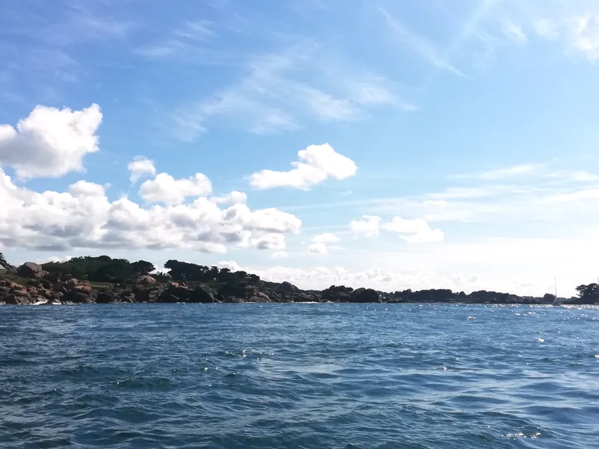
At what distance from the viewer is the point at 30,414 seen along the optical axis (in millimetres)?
14655

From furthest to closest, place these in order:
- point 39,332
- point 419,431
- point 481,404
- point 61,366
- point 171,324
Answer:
point 171,324 > point 39,332 > point 61,366 > point 481,404 > point 419,431

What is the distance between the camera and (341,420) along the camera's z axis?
15.3 metres

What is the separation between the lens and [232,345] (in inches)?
1354

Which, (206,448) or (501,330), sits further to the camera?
(501,330)

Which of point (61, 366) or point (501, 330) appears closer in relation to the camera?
point (61, 366)

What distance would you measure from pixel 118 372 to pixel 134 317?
40.8 m

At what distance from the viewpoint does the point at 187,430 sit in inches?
540

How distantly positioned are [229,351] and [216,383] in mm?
10542

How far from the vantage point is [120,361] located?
2495 centimetres

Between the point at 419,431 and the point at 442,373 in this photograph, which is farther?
the point at 442,373

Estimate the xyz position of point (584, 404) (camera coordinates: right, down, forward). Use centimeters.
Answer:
(888, 564, 1861)

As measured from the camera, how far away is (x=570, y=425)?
15.5 meters

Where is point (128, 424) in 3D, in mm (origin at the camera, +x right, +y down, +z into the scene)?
(-4096, 4782, 14004)

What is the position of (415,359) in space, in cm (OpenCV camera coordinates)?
(581, 681, 2961)

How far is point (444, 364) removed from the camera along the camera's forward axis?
28.2 metres

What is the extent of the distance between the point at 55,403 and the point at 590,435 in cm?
1384

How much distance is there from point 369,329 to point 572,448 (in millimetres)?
41404

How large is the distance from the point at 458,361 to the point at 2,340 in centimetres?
2536

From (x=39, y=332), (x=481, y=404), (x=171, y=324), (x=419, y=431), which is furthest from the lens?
(x=171, y=324)

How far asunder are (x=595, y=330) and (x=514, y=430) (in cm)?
5345

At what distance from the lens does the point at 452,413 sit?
16.6 metres

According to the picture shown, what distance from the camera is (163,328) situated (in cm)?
4572
